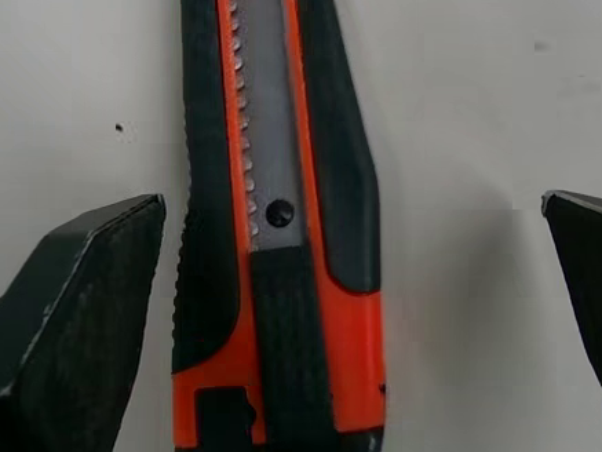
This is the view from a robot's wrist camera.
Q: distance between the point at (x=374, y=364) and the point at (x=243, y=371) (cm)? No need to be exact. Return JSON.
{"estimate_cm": 2}
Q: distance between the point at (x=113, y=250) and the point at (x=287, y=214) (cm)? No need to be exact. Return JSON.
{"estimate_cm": 3}
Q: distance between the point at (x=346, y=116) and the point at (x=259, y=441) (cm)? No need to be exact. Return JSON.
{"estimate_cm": 6}
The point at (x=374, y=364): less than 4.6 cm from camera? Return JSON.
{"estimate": false}
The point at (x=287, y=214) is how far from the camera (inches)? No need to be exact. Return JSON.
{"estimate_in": 4}
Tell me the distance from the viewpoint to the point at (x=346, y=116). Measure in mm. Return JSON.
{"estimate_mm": 102}
